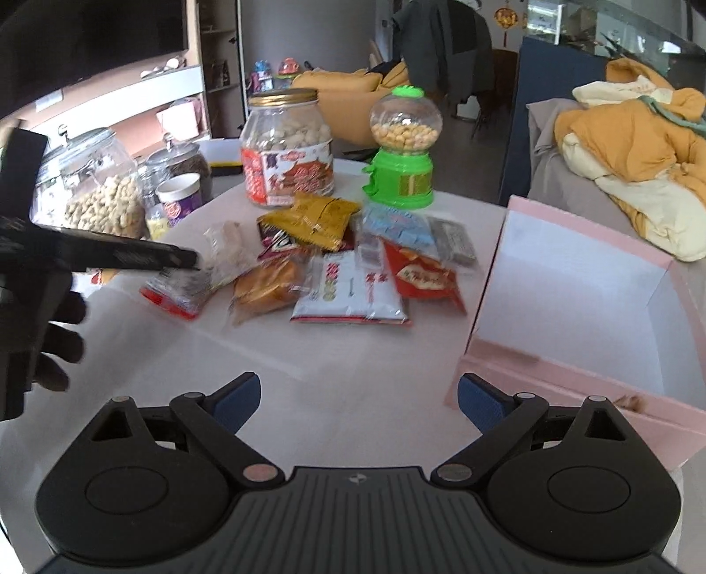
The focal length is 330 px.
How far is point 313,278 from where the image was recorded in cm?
26.0

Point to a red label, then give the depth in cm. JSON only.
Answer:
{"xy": [289, 156], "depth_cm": 34.4}

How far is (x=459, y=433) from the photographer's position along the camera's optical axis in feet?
0.603

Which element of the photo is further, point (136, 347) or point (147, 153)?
point (147, 153)

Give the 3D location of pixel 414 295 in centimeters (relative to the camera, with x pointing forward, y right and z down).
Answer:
(23.5, 4.1, -0.2)

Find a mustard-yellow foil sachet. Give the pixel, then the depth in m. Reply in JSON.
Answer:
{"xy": [313, 217], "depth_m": 0.299}

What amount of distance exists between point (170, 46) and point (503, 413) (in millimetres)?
2469

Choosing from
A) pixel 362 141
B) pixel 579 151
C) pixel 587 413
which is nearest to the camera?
pixel 587 413

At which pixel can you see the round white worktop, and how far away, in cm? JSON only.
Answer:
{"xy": [344, 353], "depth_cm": 23.1}

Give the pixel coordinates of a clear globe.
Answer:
(406,123)

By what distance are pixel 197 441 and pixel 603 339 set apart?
0.304m

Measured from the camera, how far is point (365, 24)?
3.409 metres

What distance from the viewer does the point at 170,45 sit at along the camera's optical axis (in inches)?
54.52

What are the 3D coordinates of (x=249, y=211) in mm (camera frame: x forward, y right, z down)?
(389, -138, -109)

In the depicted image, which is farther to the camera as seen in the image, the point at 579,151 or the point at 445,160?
the point at 445,160

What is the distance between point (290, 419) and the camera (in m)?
0.192

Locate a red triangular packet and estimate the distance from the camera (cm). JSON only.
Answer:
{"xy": [419, 274], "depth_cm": 25.0}

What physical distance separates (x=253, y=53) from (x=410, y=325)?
3117 millimetres

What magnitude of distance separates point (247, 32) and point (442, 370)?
3.106 meters

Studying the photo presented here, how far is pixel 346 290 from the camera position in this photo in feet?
0.827

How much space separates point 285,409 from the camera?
0.197 meters

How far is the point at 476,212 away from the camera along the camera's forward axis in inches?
15.41
